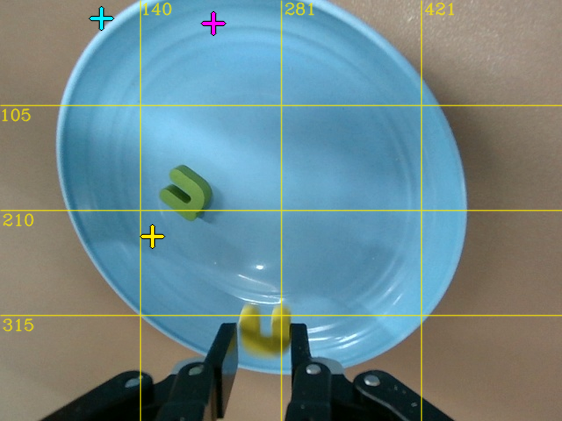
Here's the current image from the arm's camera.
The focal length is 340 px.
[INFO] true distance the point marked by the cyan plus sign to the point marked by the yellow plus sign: 11.3 cm
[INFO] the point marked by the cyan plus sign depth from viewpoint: 15.8 cm
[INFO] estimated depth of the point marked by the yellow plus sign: 19.9 cm
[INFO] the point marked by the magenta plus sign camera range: 13.6 cm
